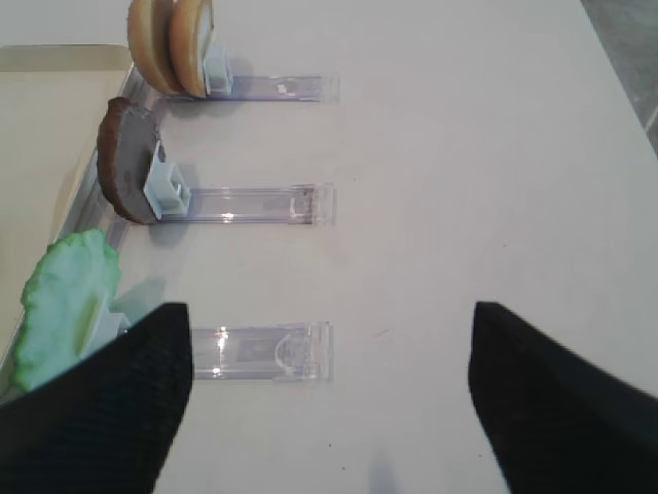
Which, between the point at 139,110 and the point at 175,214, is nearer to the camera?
the point at 139,110

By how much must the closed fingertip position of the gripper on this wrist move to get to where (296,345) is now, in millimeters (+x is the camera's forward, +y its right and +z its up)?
(213, -23, -51)

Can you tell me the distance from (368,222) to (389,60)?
0.214 metres

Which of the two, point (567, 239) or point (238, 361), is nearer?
point (238, 361)

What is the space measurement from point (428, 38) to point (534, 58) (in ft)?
0.362

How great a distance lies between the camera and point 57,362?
265 mm

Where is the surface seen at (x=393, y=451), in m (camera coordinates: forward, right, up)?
(0.295, 0.036, -0.128)

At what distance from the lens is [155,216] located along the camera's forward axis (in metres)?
0.389

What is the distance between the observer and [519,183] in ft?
1.357

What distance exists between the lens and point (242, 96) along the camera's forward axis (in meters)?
0.492

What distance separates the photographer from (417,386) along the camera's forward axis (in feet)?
1.039

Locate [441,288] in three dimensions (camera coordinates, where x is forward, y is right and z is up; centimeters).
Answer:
(35.8, 7.8, -4.1)

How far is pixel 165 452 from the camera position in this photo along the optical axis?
106mm

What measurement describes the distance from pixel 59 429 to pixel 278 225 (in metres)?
0.330

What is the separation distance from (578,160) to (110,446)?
1.422 ft

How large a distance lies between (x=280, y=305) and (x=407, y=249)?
0.342 feet

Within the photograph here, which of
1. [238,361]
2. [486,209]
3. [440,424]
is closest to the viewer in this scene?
[440,424]

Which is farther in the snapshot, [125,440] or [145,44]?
[145,44]

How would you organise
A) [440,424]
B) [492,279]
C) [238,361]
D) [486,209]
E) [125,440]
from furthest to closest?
[486,209]
[492,279]
[238,361]
[440,424]
[125,440]

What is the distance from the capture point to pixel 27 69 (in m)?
0.527

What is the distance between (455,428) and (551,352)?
0.232 metres

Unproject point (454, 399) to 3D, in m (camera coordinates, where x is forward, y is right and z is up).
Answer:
(0.311, 0.076, -0.104)

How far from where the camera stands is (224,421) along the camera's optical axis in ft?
1.011

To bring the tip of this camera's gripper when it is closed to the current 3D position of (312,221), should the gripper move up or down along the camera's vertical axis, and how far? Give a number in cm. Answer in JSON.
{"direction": "up", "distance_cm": 3.3}

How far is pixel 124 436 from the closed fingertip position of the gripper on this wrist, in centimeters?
5.1

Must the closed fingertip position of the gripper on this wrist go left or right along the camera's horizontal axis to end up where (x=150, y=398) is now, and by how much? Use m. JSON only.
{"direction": "left", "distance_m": 0.035}

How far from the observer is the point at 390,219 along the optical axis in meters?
0.396
